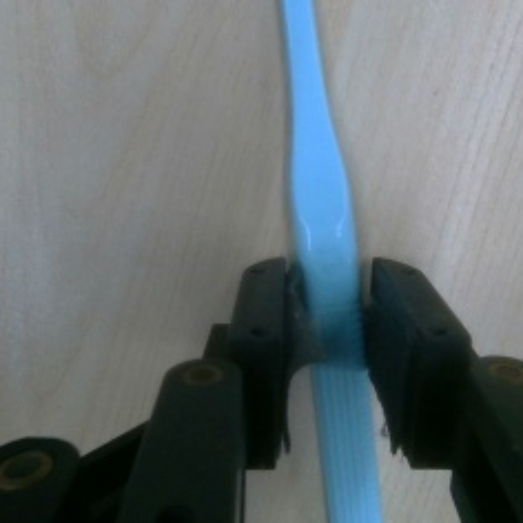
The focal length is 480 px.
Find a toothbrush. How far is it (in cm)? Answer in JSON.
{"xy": [320, 209], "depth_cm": 11.0}
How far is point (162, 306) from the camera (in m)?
0.115
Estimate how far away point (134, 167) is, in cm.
10.9
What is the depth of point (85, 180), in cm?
11.0
